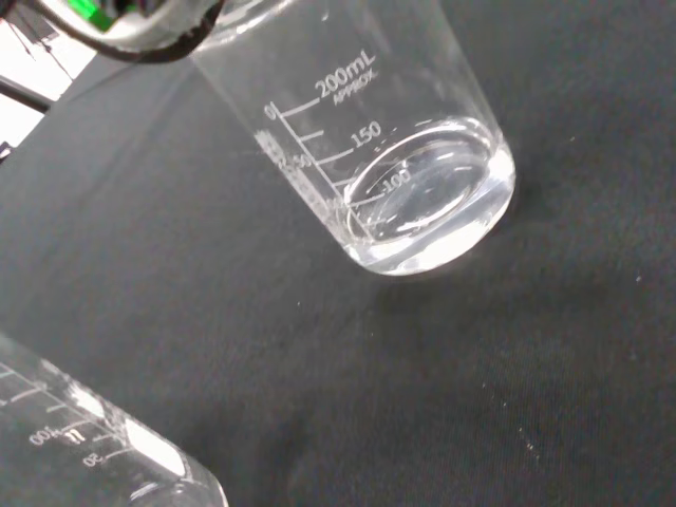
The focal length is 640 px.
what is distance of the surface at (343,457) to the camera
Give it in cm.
17.3
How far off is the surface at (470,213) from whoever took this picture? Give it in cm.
19.9
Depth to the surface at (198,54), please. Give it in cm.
16.7
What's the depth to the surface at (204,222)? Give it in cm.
30.9
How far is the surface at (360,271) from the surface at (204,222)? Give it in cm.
11.6
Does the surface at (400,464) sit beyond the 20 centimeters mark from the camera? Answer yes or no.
No
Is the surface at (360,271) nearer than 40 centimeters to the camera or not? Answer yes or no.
Yes
